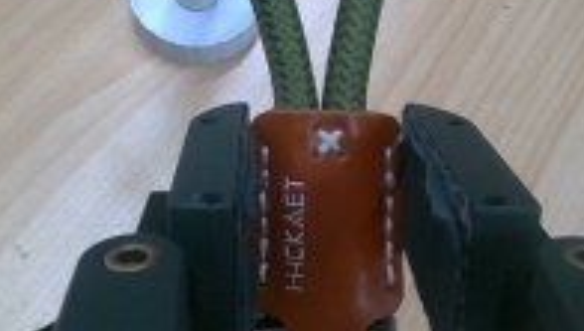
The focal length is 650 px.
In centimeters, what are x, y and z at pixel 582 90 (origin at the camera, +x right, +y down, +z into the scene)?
(13.4, -3.4, 29.9)

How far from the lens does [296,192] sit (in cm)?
9.7

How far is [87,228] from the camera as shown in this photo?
25.4 centimetres

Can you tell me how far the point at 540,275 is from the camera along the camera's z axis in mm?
76

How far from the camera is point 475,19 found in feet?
1.001

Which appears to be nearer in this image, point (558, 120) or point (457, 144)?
point (457, 144)

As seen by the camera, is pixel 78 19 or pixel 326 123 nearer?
pixel 326 123

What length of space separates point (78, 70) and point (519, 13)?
0.674ft

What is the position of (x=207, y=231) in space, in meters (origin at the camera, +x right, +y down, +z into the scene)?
(-0.010, 0.008, 0.078)

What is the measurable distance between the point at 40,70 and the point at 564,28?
242 mm

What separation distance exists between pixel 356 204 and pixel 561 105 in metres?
0.230

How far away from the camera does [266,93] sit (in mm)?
281

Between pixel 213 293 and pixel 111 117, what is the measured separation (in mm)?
205

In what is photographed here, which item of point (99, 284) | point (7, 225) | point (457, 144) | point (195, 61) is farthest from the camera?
point (195, 61)

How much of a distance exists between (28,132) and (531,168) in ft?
0.705

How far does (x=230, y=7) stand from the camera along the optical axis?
10.99 inches

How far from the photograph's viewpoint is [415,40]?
298mm

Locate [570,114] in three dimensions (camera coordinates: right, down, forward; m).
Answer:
(0.126, -0.023, 0.294)

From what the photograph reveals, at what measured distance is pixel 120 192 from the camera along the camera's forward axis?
0.260m

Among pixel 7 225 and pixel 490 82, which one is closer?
pixel 7 225

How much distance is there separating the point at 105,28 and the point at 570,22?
0.218 metres

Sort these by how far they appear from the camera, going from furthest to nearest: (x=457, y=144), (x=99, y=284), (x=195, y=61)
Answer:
(x=195, y=61) > (x=457, y=144) > (x=99, y=284)

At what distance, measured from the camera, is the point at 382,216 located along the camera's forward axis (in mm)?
100
